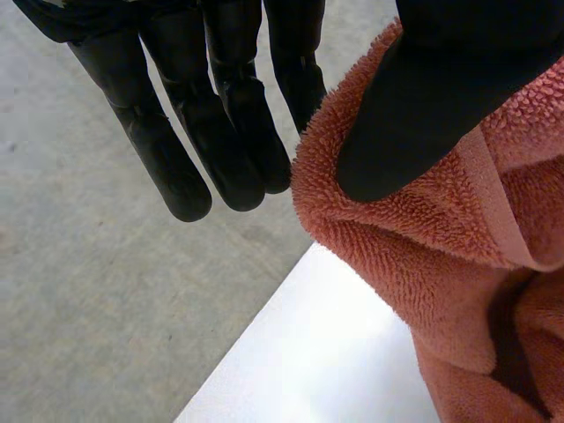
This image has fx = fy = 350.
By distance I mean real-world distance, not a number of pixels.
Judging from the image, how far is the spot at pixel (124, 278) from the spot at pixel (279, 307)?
~26.9 centimeters
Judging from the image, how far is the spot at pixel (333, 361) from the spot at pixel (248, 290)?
~29.9 centimeters
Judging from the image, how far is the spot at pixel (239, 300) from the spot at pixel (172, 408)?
~21.5 centimeters
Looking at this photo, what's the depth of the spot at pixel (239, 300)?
That's 65.3 centimeters.
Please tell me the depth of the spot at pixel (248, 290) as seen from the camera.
Close to 66.1 centimeters.
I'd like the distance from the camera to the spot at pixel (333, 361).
Depth: 38.9 centimeters.
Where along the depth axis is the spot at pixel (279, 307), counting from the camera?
It's 60.8 centimeters away.
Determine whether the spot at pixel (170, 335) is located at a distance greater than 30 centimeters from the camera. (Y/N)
Y
